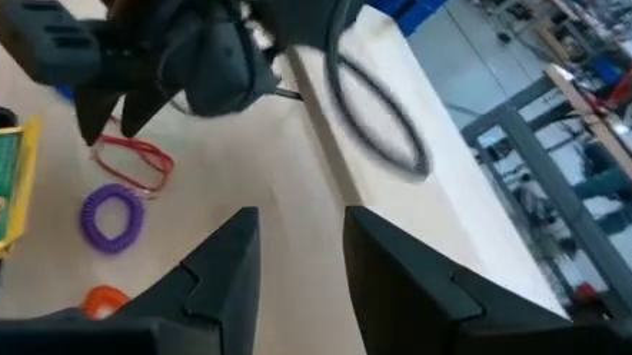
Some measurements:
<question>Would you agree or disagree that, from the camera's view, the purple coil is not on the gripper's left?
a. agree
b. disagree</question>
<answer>b</answer>
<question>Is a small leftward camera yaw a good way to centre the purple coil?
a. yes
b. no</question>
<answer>a</answer>
